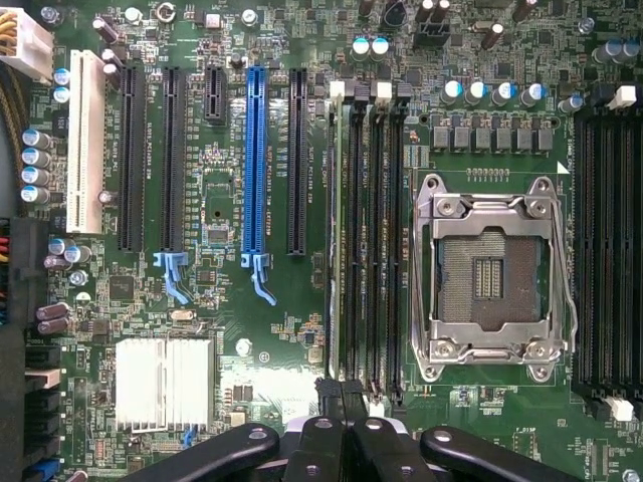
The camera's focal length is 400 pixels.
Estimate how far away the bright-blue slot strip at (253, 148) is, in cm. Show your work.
True size ≈ 11.0 cm
Endpoints: (250, 67), (259, 295)
Size in pixels = √((259 − 250)² + (295 − 67)²) = 228 px
Distance from the camera = focal length × true size / size in pixels = 400 × 11.0 / 228 = 19.3 cm
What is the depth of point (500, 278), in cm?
19.7
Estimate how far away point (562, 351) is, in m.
0.20
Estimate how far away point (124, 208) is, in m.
0.19
